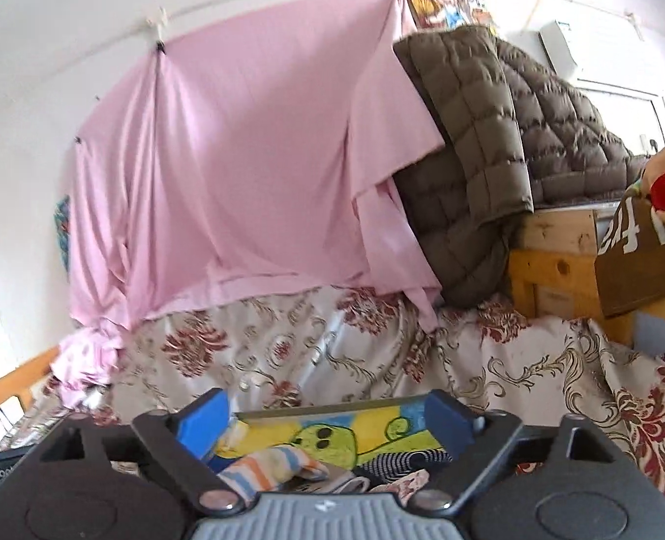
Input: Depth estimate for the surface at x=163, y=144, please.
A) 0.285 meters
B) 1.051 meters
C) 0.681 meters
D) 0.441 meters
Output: B
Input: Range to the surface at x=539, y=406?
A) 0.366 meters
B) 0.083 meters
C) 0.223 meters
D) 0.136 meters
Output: A
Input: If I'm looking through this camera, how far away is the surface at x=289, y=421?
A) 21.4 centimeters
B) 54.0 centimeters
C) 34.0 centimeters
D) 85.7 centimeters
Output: B
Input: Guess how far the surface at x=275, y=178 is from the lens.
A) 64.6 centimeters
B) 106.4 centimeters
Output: B
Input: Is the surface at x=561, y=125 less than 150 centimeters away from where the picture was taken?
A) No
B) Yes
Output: B
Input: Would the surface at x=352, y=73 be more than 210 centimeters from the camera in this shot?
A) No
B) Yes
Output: A
